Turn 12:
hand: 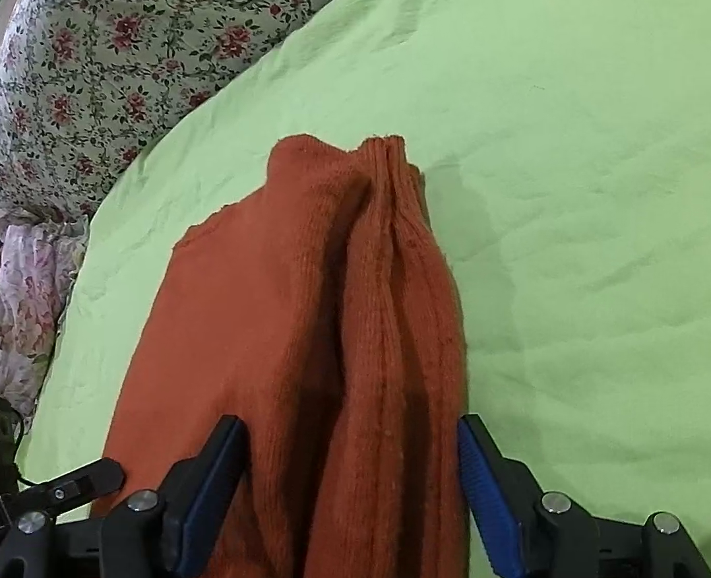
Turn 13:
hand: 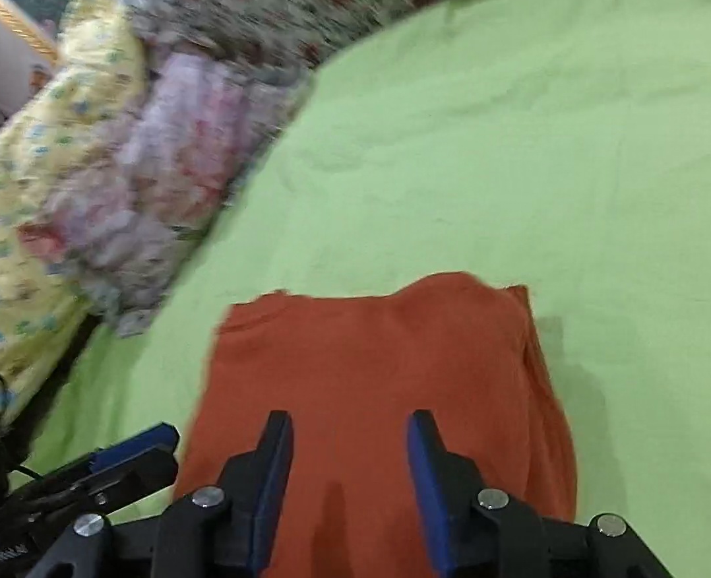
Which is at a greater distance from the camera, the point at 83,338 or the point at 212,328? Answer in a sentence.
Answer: The point at 83,338 sits farther back.
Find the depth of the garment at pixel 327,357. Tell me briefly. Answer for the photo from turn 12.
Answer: Roughly 12.0 centimeters.
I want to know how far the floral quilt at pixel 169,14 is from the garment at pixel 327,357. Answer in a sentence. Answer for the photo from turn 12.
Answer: The distance is about 43.8 centimeters.
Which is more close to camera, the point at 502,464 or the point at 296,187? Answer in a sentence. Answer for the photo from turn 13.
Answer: I'd say the point at 502,464.
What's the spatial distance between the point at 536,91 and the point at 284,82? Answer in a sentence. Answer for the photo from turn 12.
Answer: I get 27.3 centimeters.
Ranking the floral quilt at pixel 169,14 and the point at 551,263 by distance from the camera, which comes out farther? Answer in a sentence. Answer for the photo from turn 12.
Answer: I think the floral quilt at pixel 169,14.
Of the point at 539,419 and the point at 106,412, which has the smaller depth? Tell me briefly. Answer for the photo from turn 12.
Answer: The point at 539,419.
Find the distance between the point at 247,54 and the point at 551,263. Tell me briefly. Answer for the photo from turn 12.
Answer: 42.0 centimeters or so.
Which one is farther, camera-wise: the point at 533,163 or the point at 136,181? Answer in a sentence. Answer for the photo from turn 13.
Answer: I think the point at 136,181.
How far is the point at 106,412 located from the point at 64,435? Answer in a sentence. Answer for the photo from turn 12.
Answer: That's roughly 14.6 centimeters.
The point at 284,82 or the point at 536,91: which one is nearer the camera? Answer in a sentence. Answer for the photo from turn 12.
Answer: That's the point at 536,91.
